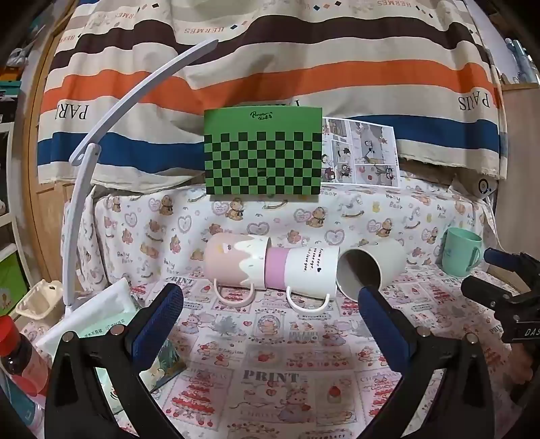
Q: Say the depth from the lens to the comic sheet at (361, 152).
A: roughly 39.6 cm
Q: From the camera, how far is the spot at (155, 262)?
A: roughly 36.2 cm
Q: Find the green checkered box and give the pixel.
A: (263, 152)
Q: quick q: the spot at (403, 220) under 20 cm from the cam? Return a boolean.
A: false
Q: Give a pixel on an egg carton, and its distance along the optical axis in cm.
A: not in view
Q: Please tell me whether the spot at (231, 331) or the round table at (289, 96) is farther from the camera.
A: round table not found
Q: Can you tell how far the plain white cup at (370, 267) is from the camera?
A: roughly 31.8 cm
